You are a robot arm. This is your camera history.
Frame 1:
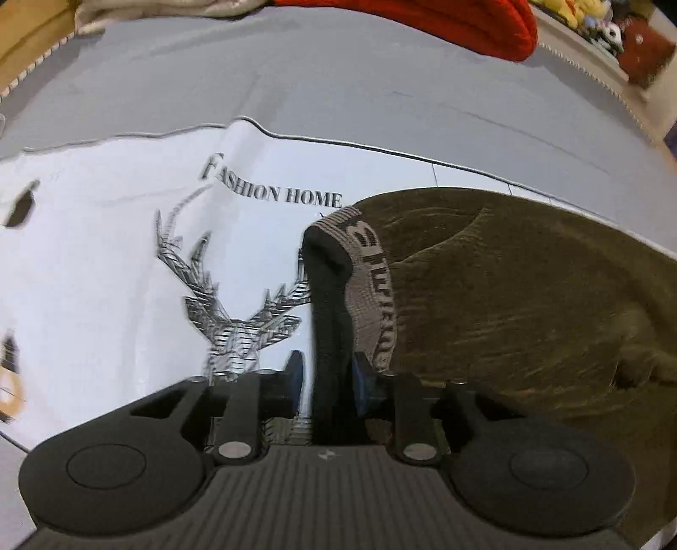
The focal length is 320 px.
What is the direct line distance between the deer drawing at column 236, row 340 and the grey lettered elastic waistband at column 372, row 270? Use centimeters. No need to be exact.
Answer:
Approximately 10 cm.
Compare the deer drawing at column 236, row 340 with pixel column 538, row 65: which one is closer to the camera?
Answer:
Should be the deer drawing at column 236, row 340.
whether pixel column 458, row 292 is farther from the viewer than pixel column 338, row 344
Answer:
yes
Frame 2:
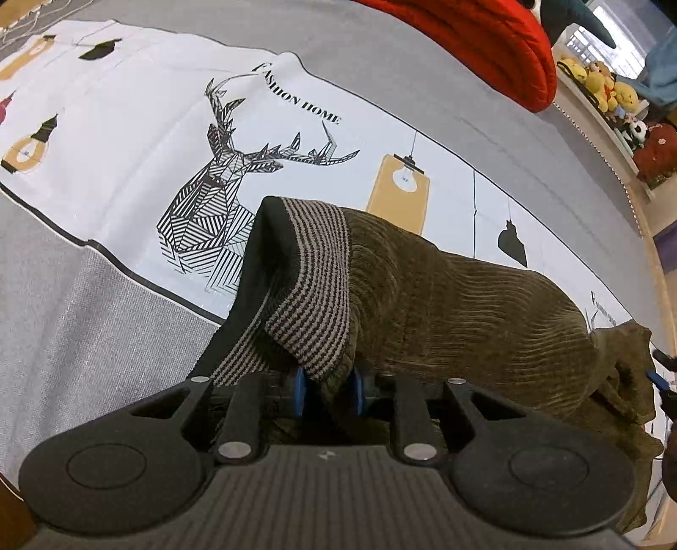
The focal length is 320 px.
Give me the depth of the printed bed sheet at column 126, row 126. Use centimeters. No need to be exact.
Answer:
Roughly 21 cm from the viewpoint.
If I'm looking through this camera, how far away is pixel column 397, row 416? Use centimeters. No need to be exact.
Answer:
Estimated at 7 cm.
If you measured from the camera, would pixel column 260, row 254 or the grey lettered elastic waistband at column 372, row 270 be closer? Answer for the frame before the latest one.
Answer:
The grey lettered elastic waistband at column 372, row 270 sits closer.
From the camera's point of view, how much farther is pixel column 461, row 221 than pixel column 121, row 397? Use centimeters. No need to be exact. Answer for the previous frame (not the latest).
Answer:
By about 6 cm.
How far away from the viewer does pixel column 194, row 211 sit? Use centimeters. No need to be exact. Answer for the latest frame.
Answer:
Roughly 22 cm from the viewpoint.
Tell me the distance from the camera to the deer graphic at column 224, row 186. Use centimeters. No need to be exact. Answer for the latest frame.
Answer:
Roughly 23 cm from the viewpoint.
